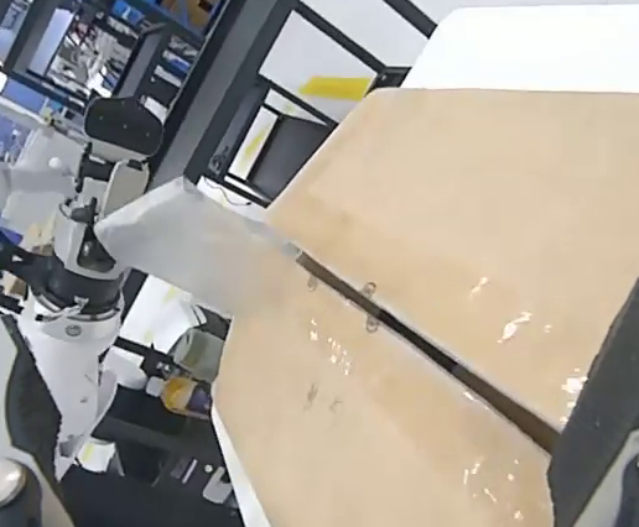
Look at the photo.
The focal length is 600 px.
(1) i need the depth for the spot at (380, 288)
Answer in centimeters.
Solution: Around 28.4 cm.
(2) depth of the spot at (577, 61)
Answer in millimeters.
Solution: Around 498 mm.
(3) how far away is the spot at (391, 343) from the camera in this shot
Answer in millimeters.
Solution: Around 263 mm.
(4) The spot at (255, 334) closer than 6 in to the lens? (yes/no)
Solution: No.
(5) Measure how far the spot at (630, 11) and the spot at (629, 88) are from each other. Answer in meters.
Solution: Around 0.079 m.
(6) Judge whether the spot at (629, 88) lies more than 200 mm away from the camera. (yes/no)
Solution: Yes.
